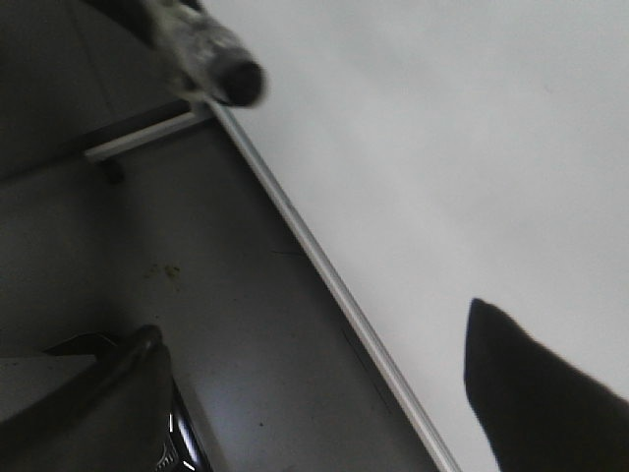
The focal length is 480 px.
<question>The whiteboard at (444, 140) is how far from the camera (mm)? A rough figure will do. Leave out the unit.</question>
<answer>344</answer>
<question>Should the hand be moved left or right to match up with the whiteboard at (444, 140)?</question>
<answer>right</answer>
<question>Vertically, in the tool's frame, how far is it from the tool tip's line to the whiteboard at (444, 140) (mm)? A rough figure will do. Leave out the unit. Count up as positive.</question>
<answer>+6</answer>
